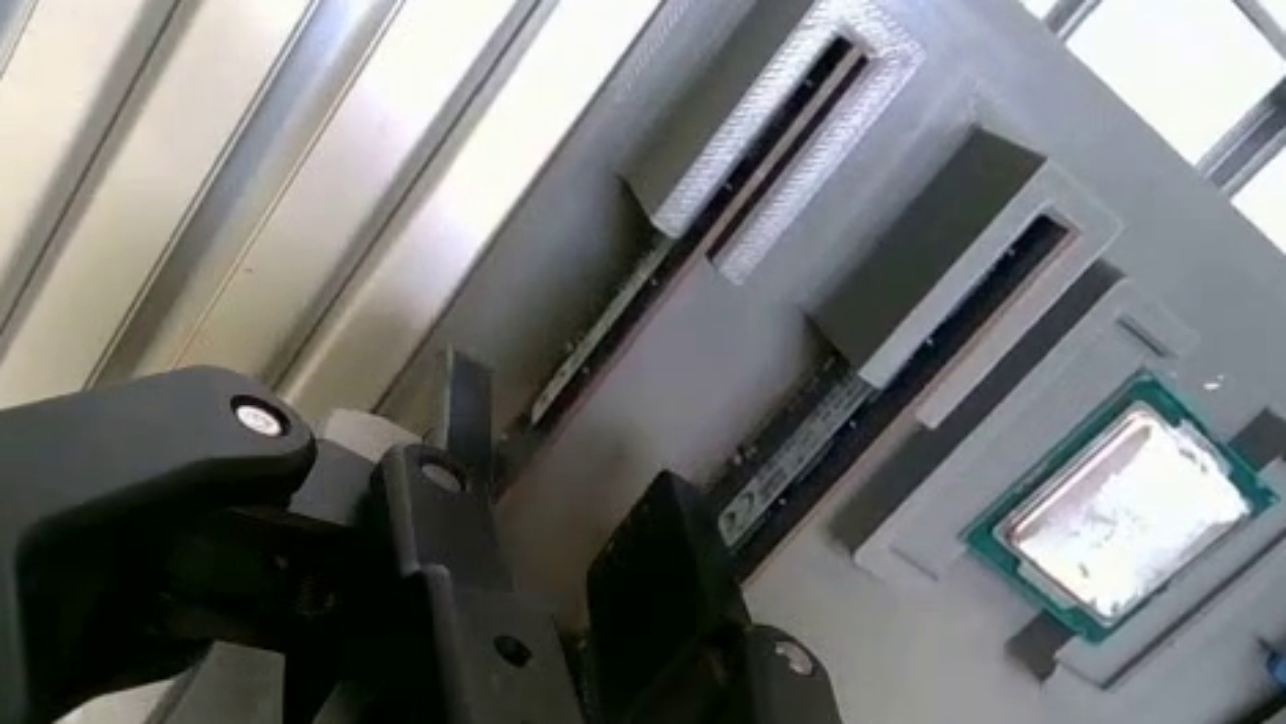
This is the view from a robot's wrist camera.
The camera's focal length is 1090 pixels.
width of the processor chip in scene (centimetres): 4
